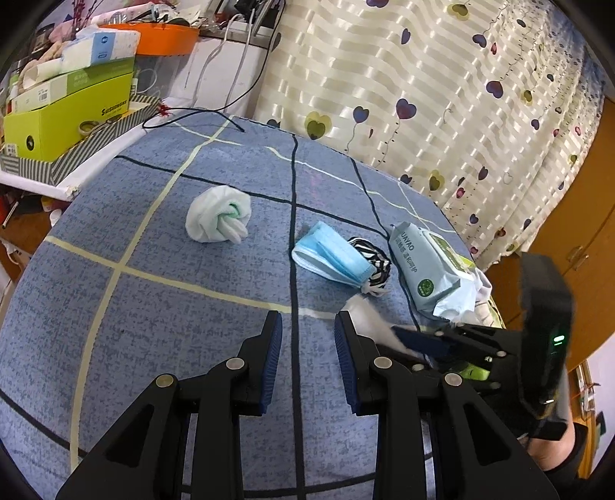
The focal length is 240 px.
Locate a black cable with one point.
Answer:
[230, 119]

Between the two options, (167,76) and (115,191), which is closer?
(115,191)

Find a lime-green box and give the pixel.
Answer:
(65, 115)

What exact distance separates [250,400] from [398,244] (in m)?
0.326

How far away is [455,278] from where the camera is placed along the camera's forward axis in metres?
0.259

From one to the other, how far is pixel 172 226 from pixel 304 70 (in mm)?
502

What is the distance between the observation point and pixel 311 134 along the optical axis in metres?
0.553

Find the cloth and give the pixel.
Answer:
(368,317)

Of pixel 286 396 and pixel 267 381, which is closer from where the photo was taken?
pixel 267 381

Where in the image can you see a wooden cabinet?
(568, 246)

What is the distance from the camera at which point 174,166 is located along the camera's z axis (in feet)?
0.890

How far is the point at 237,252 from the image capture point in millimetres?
230

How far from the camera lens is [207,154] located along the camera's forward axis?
1.055 feet

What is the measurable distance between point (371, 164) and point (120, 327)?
77.0 cm

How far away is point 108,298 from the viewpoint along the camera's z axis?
0.453ft

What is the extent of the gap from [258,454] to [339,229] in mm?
284

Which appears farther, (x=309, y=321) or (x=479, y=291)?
(x=479, y=291)

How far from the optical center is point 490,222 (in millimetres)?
833

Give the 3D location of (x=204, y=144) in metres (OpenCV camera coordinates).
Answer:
(-0.170, -0.190, 0.338)

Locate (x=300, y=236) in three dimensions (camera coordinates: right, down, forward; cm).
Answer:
(-0.6, -2.6, 28.5)

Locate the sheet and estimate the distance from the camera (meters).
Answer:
[153, 307], 0.155 meters

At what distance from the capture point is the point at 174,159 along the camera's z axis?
0.281 meters

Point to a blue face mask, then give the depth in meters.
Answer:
(332, 255), 0.250 meters
